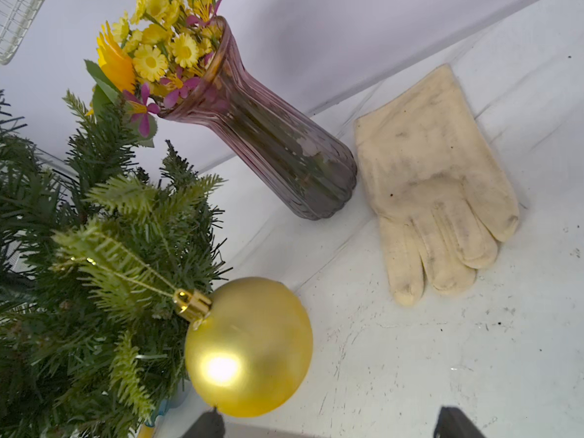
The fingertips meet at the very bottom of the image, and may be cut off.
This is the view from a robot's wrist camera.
Q: The soiled cream glove left of the gripper?
A: no
Q: Along the approach vector, what's the offset from the TCP to the soiled cream glove? [centimeters] Digits only.
A: 25.0
